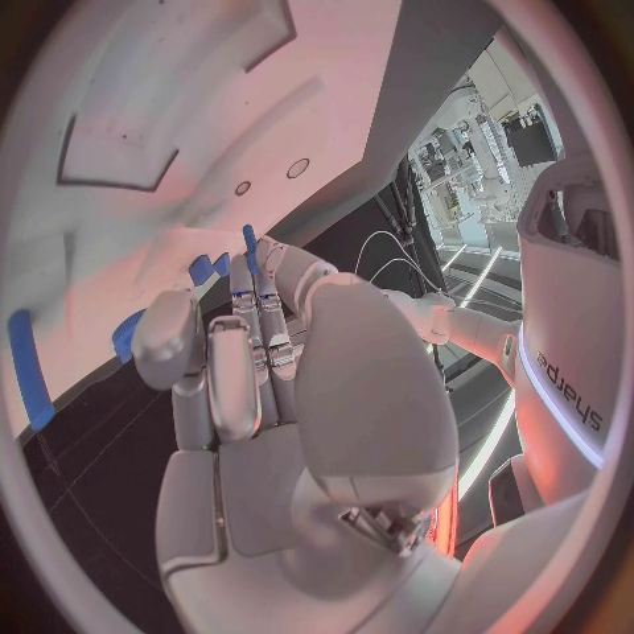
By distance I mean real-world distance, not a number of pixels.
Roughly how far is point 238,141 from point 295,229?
0.915ft

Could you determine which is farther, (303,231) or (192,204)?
(303,231)

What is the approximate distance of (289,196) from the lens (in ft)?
0.584

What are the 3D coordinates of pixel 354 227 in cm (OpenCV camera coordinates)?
(15.9, -25.7, 60.4)

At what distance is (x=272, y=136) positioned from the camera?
0.272ft

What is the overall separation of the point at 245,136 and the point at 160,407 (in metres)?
0.854

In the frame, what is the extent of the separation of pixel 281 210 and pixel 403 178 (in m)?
0.539

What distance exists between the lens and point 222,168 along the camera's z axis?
8.2 centimetres

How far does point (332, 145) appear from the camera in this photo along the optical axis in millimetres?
132

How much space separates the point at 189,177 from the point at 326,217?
0.393 metres

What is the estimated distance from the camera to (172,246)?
0.351 feet

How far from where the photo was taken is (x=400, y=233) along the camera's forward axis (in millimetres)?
597

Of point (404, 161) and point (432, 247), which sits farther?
point (432, 247)

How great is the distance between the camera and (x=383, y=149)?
0.672ft

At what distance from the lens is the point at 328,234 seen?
0.612 metres

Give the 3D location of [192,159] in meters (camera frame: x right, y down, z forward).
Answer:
(-0.059, -0.062, 0.063)

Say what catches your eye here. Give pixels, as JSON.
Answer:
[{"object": "board", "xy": [172, 79]}]
